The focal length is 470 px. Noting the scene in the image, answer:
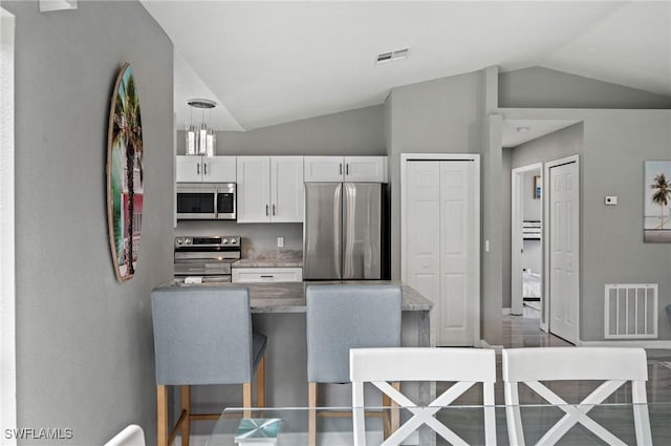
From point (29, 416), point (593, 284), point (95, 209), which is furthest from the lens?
point (593, 284)

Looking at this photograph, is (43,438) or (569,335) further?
(569,335)

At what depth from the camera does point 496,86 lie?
15.7 feet

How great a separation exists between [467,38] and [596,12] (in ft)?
3.15

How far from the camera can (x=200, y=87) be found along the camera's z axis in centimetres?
361

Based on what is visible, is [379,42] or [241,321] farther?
[379,42]

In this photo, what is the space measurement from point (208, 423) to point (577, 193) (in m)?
4.22

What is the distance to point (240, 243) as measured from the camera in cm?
554

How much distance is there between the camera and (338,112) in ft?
18.2

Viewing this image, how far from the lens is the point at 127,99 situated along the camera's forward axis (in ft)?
6.66

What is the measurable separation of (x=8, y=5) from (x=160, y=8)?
1.20m

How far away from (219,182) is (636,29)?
4.14 meters

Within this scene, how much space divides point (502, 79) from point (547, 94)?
504 millimetres

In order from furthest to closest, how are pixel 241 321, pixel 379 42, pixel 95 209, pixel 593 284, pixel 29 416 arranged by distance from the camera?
1. pixel 593 284
2. pixel 379 42
3. pixel 241 321
4. pixel 95 209
5. pixel 29 416

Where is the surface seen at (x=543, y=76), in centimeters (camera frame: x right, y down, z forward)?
(219, -155, 498)

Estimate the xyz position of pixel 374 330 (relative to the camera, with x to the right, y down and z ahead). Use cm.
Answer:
(19, 52, 229)

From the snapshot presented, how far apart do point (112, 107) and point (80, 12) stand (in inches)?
13.6

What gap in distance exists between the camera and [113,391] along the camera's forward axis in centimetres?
193

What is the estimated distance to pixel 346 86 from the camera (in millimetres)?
4441

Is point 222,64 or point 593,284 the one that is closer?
point 222,64

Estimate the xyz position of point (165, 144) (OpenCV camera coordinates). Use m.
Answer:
(-0.97, -0.45, 2.70)

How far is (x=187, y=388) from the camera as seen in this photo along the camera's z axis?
2.60 m

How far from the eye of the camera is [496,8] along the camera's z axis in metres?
3.22
